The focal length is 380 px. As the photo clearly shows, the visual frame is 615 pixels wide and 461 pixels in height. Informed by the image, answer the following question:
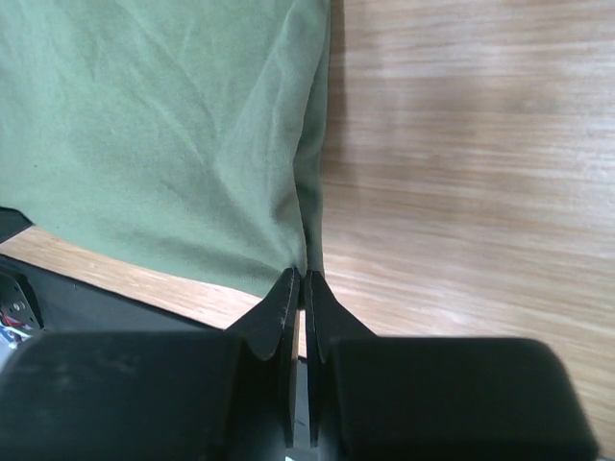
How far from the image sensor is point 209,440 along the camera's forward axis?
0.03 metres

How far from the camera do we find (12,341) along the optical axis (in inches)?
18.95

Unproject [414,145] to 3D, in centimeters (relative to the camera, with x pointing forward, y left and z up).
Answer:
(14.7, -4.2, 3.3)

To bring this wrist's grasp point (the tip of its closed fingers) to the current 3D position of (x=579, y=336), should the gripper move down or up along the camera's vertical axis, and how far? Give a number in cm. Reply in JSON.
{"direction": "down", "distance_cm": 2.5}

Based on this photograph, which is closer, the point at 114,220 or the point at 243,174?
the point at 243,174

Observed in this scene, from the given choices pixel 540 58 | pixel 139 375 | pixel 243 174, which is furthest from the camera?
pixel 243 174

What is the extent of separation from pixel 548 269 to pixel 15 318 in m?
0.53

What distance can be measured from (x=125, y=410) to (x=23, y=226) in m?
0.28

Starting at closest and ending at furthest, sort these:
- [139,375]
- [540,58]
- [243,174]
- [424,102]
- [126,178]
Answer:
1. [139,375]
2. [540,58]
3. [424,102]
4. [243,174]
5. [126,178]

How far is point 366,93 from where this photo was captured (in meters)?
0.15

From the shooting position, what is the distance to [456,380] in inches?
1.26

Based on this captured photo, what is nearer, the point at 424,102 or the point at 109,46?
the point at 424,102

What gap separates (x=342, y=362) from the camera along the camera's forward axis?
1.32 inches

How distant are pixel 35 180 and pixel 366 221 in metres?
0.21

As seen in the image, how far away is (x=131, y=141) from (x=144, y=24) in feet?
0.19

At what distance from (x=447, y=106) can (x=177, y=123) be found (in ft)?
0.40

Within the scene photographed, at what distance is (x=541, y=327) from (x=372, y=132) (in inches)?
4.26

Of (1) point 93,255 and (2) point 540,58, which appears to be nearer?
(2) point 540,58

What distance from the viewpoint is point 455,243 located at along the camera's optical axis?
0.16 metres

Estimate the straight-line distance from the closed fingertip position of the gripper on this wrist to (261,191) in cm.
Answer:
4.2

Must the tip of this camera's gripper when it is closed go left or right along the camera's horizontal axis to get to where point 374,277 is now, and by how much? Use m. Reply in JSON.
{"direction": "right", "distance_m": 0.035}

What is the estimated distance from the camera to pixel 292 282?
0.392 feet

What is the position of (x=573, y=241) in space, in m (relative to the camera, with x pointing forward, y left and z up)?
(0.137, -0.097, -0.004)

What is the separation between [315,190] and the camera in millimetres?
166

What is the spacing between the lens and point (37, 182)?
235 millimetres

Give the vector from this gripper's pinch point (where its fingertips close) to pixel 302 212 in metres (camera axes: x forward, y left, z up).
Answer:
(0.011, 0.000, 0.025)

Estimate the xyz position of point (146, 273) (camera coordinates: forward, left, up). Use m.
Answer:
(0.279, 0.121, -0.032)
